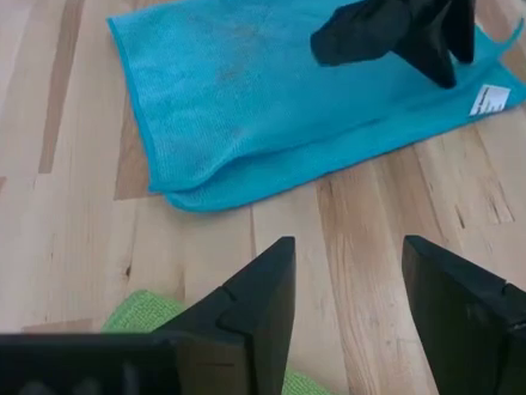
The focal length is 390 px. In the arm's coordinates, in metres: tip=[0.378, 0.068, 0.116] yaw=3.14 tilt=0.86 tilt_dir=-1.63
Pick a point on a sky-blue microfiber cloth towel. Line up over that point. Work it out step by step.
Sky-blue microfiber cloth towel: pixel (276, 79)
Spot straight below the gripper: (315, 322)
Gap right in the picture ≈ -0.030 m
Gap up in the picture ≈ 0.179 m
Picture right, in the arm's axes = (cos(yaw), sin(yaw)) = (cos(3.14), sin(3.14)) = (-1.000, 0.002)
Picture up, in the arm's axes = (-sin(yaw), cos(yaw)) = (-0.002, -1.000)
Move = gap right * picture right + gap up * picture up = -0.030 * (-1.000, 0.002) + 0.179 * (-0.002, -1.000) = (0.030, -0.179) m
New position = tip + move = (0.378, 0.068) + (0.030, -0.179) = (0.408, -0.111) m
Length of the move = sqrt(0.030^2 + (-0.179)^2) = 0.181 m
Lined up before the move (within 0.02 m)? 0.181 >= 0.02, so no
